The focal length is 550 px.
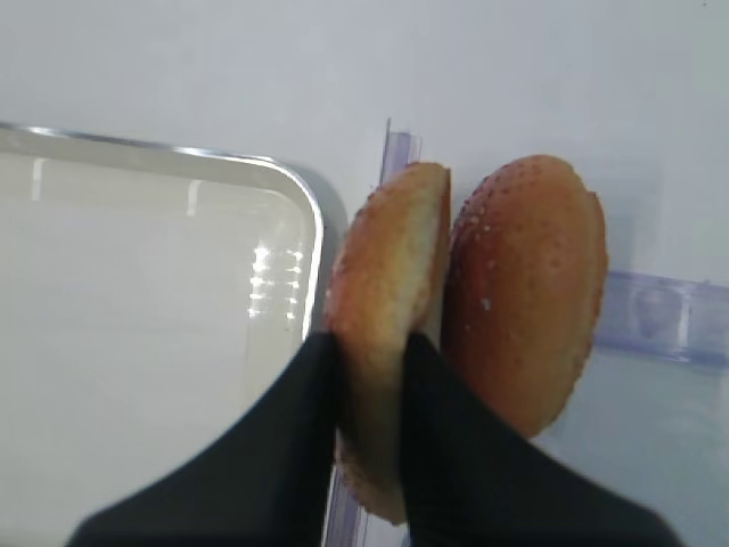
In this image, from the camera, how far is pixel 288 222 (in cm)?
24.6

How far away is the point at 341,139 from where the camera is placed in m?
0.246

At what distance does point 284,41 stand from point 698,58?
17.7 centimetres

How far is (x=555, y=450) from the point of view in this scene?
0.794 ft

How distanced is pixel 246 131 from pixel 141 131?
0.047 metres

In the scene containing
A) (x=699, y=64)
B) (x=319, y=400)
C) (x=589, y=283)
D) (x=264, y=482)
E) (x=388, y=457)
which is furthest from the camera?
(x=699, y=64)

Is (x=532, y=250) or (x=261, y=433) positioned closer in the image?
(x=261, y=433)

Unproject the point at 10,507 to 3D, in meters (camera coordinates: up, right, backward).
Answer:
(-0.114, -0.162, -0.254)

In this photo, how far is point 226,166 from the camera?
0.760 ft

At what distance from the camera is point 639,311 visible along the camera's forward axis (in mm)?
239

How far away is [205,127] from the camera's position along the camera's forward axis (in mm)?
247

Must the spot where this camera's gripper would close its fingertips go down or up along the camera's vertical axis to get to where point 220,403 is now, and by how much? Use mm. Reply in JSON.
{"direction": "down", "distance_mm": 41}

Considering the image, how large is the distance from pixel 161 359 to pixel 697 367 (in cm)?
23.2

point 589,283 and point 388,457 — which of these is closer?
point 388,457

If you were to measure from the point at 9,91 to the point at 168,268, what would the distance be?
106 millimetres

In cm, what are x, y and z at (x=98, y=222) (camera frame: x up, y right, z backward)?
(1.5, -12.0, -24.9)

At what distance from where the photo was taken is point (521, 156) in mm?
242

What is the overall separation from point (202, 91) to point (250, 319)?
10.3cm

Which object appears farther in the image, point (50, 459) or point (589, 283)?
point (50, 459)

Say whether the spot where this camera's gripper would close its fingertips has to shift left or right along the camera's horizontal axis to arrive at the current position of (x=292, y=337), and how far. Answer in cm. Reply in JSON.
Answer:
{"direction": "left", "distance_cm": 3.3}

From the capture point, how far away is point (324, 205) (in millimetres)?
247

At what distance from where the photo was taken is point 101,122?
0.249 m

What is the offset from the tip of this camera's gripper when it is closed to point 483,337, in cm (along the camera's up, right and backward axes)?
(0.2, 3.4, -3.7)

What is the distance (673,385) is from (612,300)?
0.045m

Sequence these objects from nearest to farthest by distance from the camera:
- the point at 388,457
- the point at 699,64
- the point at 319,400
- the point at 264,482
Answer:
the point at 264,482, the point at 319,400, the point at 388,457, the point at 699,64

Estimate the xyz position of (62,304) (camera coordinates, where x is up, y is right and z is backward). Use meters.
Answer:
(-0.022, -0.136, -0.250)

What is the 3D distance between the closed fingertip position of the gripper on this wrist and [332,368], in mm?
19
